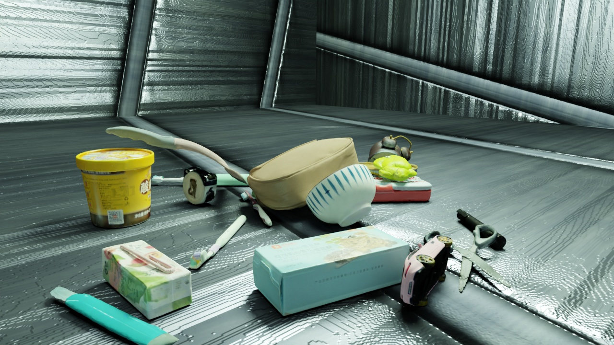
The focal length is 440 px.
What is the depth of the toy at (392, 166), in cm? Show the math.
Edge pixels: (377, 173), (416, 173)
Physical span ≈ 7.9 cm
Apparent span = 416 - 377 = 39 px
Distance from the camera = focal length · physical span / apparent span = 440 · 7.9 / 39 = 89.1 cm
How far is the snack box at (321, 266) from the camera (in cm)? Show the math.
Edge pixels: (254, 282), (409, 252)
Physical span ≈ 18.4 cm
Apparent span = √((409 - 254)² + (282 - 252)²) = 158 px
Distance from the camera = focal length · physical span / apparent span = 440 · 18.4 / 158 = 51.2 cm
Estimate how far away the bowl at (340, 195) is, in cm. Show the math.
Edge pixels: (312, 213), (372, 176)
Physical span ≈ 11.5 cm
Apparent span = √((372 - 312)² + (213 - 176)²) = 70 px
Distance from the camera = focal length · physical span / apparent span = 440 · 11.5 / 70 = 72.3 cm
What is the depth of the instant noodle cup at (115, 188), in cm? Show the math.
Edge pixels: (114, 147), (114, 228)
Physical span ≈ 13.4 cm
Apparent span = 228 - 147 = 81 px
Distance from the camera = focal length · physical span / apparent span = 440 · 13.4 / 81 = 72.8 cm
